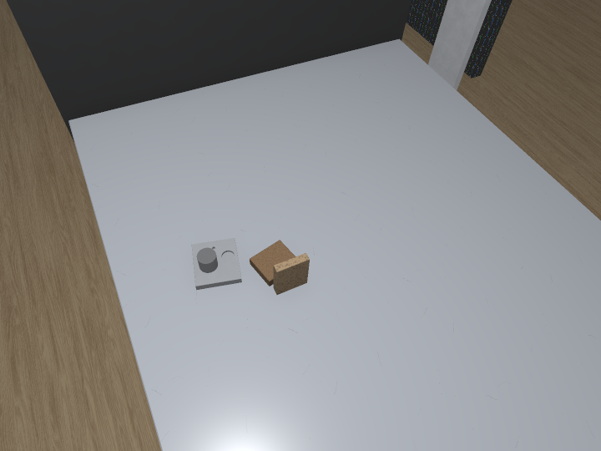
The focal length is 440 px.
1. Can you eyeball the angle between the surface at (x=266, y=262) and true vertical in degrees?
90 degrees.
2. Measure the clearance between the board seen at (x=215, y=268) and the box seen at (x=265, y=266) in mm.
22mm.
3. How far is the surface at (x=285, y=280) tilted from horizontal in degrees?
90 degrees.
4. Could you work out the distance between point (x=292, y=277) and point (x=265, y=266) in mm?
71mm.
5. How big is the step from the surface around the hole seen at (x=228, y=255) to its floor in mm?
5mm.
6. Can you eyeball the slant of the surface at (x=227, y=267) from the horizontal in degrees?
0 degrees.
